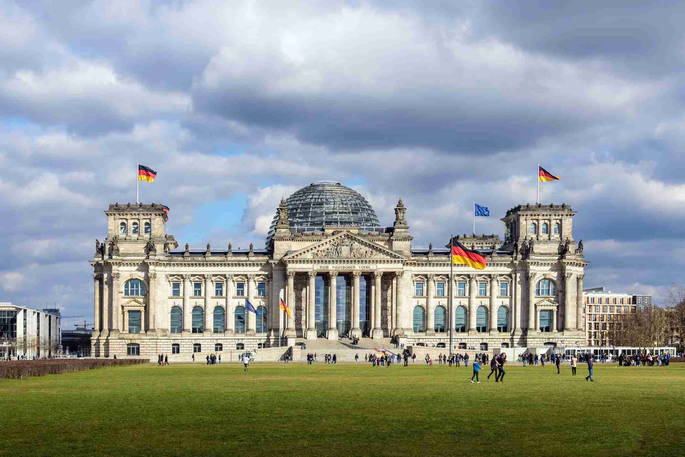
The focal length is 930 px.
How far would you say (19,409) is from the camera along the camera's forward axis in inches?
1713

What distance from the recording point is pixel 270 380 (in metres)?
70.6

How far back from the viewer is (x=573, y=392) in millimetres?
53875

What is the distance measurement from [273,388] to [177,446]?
28.1 meters

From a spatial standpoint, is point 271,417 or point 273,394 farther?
point 273,394

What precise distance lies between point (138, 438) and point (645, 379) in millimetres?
47545

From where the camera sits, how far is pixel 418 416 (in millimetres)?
39594

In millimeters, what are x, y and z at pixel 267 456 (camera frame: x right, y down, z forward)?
(-2363, 7212, 29438)

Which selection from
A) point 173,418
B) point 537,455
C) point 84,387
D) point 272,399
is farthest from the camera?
point 84,387

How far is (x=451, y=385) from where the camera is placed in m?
61.6

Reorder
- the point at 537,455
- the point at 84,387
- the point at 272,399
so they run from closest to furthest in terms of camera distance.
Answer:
the point at 537,455 → the point at 272,399 → the point at 84,387

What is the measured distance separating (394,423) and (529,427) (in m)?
5.31

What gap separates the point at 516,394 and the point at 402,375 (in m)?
27.0

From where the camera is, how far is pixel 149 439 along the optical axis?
108 ft

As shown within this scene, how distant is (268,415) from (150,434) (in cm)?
733

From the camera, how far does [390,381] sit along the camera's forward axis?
67938mm

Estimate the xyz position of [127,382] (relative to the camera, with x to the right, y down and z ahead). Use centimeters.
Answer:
(-1545, 1109, 6688)

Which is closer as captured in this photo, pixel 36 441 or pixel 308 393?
pixel 36 441

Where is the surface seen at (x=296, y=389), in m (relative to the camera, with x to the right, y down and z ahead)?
(-2.87, 10.00, 57.78)

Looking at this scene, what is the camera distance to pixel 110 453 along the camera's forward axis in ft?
98.2

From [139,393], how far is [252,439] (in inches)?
911

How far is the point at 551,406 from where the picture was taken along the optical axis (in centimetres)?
4431

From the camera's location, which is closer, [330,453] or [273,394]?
[330,453]
